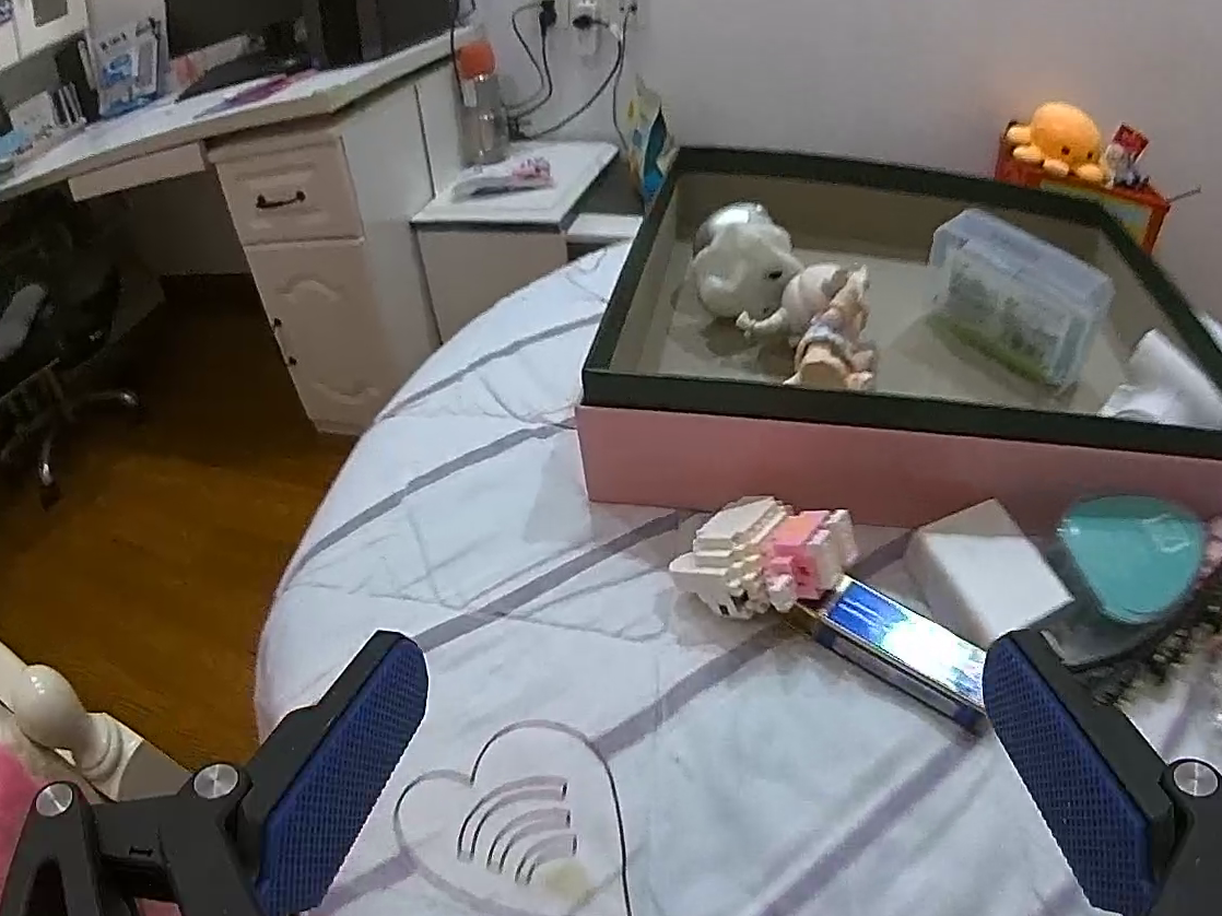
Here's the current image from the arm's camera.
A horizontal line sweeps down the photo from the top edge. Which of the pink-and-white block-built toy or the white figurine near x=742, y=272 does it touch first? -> the white figurine
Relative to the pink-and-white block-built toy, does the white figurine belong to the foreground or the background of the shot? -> the background
